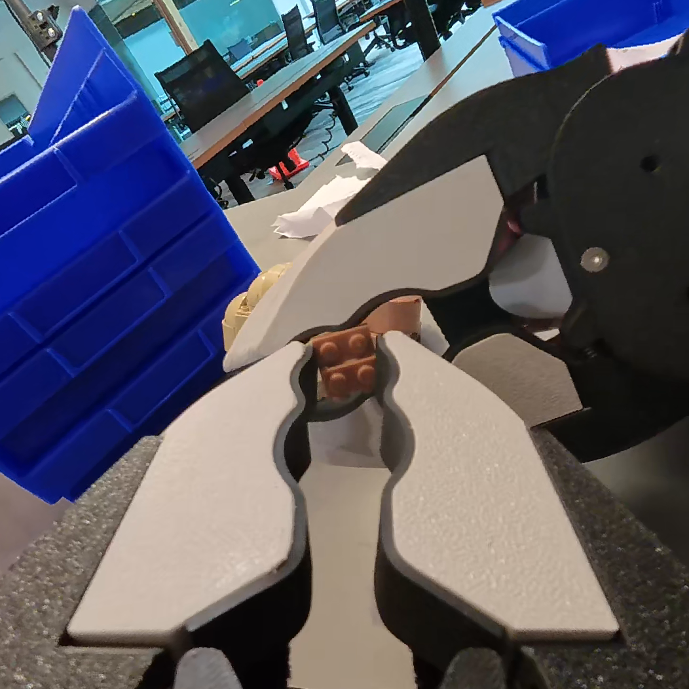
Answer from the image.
nearest to cam (the point at <58, 112>|the point at <320, 415>)	the point at <320, 415>
farther of the point at <517, 107> and the point at <437, 64>	the point at <437, 64>
the point at <269, 219> depth value	67.4 cm
nearer the camera, the point at <382, 196> or the point at <150, 538>	the point at <150, 538>
